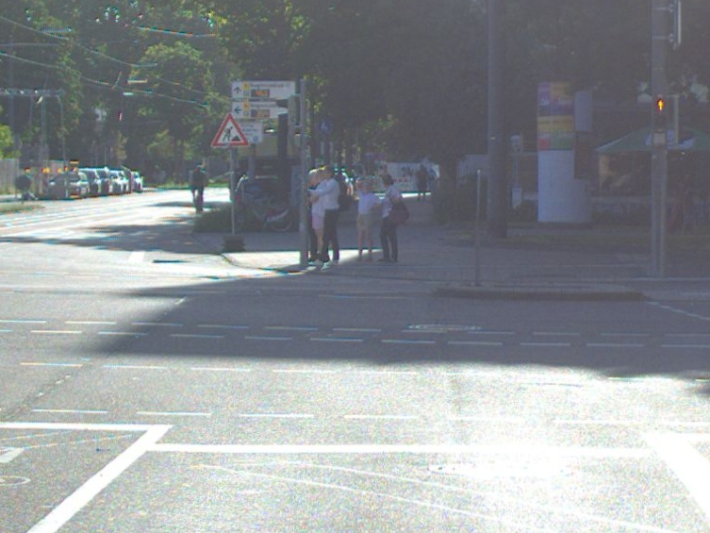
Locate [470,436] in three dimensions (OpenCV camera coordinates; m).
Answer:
(0.71, 1.04, 19.97)

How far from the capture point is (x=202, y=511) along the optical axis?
50.4 ft

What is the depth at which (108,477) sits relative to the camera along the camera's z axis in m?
16.5

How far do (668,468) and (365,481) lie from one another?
2.04m

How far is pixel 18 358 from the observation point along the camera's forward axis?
26.9 metres

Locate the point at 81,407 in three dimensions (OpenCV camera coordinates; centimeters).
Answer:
(-184, 94, 2186)

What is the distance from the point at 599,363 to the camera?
28.5 metres

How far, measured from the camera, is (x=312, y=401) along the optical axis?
23220 mm

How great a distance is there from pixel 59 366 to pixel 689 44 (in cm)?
3157

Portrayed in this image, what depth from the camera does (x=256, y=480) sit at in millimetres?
16626

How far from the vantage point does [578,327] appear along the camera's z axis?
33888 millimetres

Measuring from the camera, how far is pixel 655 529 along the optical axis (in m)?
14.7

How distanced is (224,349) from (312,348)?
0.94 metres

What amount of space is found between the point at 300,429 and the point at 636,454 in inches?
102

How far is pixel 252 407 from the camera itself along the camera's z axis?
22.3 metres

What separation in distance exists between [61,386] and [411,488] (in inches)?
301

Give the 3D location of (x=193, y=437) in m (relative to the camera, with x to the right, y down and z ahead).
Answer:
(-0.98, 1.02, 19.59)
